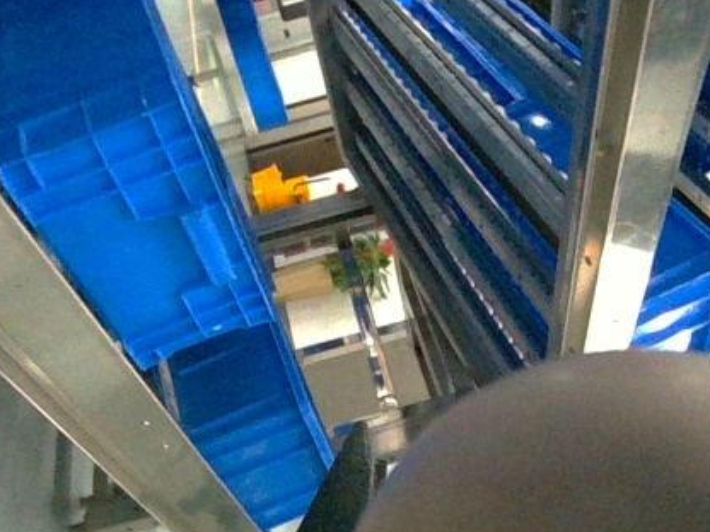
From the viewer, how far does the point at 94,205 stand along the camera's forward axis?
0.59 m

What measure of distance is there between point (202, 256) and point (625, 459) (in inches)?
23.47

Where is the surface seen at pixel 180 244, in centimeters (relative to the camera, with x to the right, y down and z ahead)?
(-16.4, -2.0, 64.0)

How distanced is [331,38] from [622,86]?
99.1 cm

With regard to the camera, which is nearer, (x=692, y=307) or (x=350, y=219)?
(x=692, y=307)

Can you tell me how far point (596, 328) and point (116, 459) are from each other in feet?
1.82

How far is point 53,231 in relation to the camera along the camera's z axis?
58.9 centimetres

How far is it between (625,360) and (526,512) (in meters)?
0.02

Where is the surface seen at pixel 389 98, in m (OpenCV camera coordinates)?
(0.060, -0.292, 1.191)

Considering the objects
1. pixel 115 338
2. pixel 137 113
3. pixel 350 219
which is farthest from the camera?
pixel 350 219

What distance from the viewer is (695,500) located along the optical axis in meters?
0.07

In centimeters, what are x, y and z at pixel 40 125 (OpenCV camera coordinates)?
(-26.4, -11.8, 57.2)

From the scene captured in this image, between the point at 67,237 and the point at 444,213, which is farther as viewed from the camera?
the point at 444,213

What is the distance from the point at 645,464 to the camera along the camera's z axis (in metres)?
0.07

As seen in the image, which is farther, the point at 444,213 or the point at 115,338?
the point at 444,213

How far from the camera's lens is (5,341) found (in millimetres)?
573

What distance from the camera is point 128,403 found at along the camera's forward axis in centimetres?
68.3

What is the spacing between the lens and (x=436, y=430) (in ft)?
0.29

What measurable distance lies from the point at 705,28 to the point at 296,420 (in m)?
0.66

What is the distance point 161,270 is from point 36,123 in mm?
170

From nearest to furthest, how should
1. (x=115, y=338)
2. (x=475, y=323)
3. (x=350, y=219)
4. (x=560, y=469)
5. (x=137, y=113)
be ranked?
(x=560, y=469)
(x=137, y=113)
(x=115, y=338)
(x=475, y=323)
(x=350, y=219)

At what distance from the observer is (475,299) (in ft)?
3.94

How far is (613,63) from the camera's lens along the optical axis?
0.51 m
